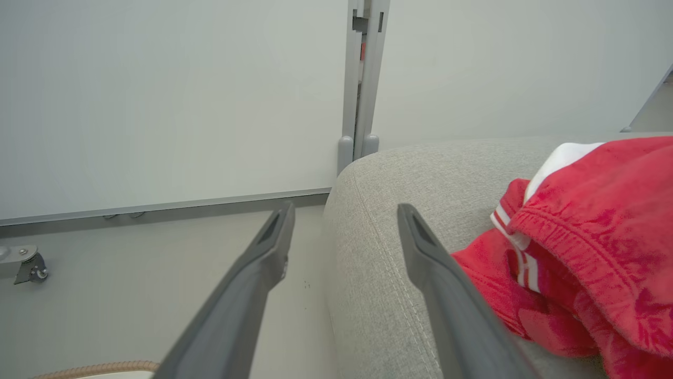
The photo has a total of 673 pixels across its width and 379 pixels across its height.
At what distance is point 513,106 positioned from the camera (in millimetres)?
689

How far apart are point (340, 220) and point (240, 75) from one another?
14.77 inches

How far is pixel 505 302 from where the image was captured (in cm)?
17.0

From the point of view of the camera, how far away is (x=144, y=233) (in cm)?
67.3

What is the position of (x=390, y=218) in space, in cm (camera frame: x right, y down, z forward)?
(5.9, 3.3, 28.3)

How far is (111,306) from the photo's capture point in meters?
0.520

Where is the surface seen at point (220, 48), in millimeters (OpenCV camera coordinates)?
(-219, -263, 481)

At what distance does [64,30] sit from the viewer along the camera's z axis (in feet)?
1.343

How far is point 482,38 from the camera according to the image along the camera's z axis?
564mm

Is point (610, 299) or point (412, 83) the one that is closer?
point (610, 299)

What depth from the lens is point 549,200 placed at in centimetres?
15.5

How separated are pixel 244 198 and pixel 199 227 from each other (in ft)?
0.481

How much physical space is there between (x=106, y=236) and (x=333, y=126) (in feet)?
2.151

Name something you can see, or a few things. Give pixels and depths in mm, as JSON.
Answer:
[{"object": "seat", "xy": [378, 186], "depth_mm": 326}]

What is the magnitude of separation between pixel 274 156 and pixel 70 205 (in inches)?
20.02

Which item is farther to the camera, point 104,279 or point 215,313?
point 104,279

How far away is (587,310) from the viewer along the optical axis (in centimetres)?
13.1
